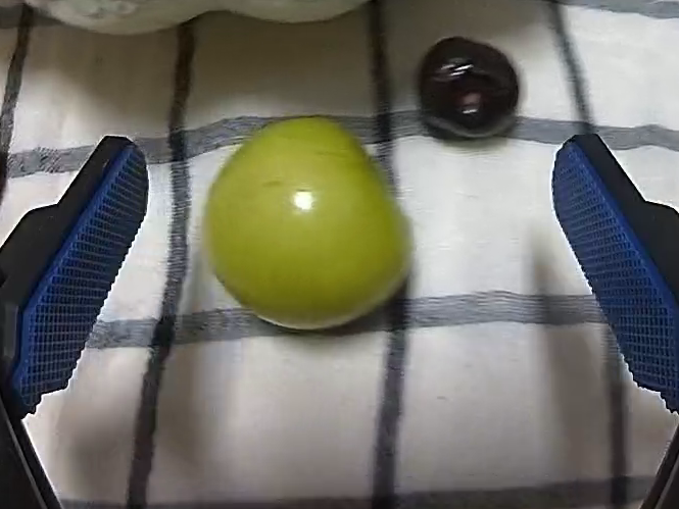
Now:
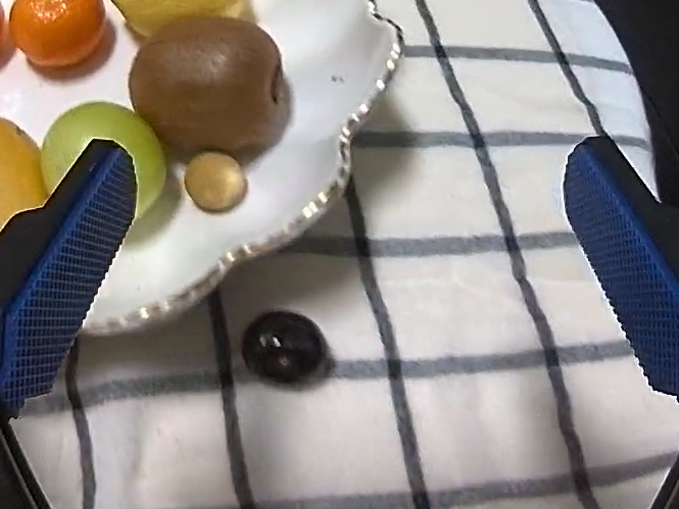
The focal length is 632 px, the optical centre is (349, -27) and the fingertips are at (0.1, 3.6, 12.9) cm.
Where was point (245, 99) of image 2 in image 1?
out of view
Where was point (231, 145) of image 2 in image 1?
out of view
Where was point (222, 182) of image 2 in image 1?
out of view
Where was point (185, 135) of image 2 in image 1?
out of view
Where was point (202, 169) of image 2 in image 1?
out of view
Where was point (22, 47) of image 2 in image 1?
out of view
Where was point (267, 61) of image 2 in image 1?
out of view
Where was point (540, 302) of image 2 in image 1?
out of view
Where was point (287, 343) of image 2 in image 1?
[480, 71]
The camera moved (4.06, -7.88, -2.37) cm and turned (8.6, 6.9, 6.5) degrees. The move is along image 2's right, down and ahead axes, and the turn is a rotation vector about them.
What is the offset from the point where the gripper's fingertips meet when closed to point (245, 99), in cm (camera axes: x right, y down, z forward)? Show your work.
Match in image 1: out of view, so can't triangulate
Depth by eye ≈ 23.3 cm
Right of the camera ≈ -3.9 cm
Down from the camera ≈ 4.8 cm
From the fingertips = (right, down, depth) - fingertips = (-3.9, 4.8, 23.3) - (0.1, 3.6, 12.9) = (-4.0, 1.2, 10.4) cm
Between the fingers? no
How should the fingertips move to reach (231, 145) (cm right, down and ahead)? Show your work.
Match in image 1: out of view, so can't triangulate
Depth by eye ≈ 23.6 cm
Right of the camera ≈ -4.6 cm
Down from the camera ≈ 6.7 cm
From the fingertips = (right, down, depth) - fingertips = (-4.6, 6.7, 23.6) - (0.1, 3.6, 12.9) = (-4.7, 3.1, 10.7) cm
Between the fingers? no
